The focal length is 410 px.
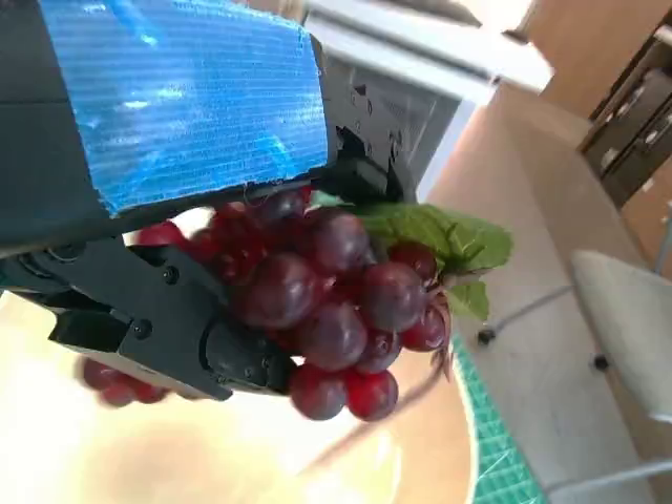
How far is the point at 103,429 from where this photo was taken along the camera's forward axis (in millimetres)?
210

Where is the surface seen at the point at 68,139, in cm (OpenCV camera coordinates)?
(-3.4, -1.5, 5.2)

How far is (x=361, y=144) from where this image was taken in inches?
4.83

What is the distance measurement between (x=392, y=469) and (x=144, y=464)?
0.133 metres

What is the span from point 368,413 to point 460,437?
147 mm

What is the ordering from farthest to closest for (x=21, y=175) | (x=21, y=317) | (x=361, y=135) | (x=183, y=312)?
1. (x=21, y=317)
2. (x=361, y=135)
3. (x=183, y=312)
4. (x=21, y=175)

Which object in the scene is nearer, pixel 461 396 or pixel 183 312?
pixel 183 312

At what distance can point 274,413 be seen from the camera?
0.247 metres

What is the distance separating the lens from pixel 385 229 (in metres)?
0.115

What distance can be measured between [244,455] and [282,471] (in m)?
0.023

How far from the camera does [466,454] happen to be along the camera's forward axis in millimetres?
218

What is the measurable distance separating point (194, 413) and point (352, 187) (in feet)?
0.576

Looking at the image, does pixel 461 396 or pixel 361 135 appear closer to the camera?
pixel 361 135

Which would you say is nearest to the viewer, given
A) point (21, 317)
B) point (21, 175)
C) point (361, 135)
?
point (21, 175)

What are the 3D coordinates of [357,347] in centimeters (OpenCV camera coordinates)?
(0.5, 2.2, 9.6)

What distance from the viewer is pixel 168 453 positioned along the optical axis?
8.40 inches

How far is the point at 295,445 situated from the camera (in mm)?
235

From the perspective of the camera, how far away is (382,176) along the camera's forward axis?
0.133m

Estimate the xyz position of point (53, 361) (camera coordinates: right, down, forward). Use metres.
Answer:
(-0.142, 0.054, 0.206)

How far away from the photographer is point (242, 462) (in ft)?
0.723

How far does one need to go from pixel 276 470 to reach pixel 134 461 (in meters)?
0.072
